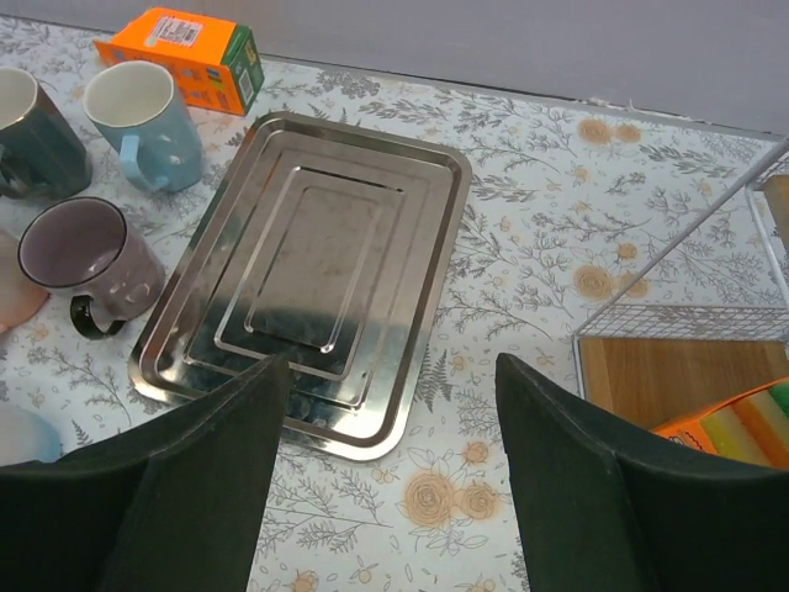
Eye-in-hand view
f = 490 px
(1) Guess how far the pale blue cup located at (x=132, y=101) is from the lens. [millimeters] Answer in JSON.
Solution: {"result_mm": 468}
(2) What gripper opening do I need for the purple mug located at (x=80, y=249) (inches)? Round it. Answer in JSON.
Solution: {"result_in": 3}
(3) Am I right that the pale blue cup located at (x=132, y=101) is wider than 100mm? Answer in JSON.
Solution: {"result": false}
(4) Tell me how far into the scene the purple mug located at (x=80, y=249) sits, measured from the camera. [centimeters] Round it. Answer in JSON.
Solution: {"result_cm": 45}
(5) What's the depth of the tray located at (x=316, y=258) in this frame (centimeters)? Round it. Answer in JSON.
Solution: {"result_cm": 50}
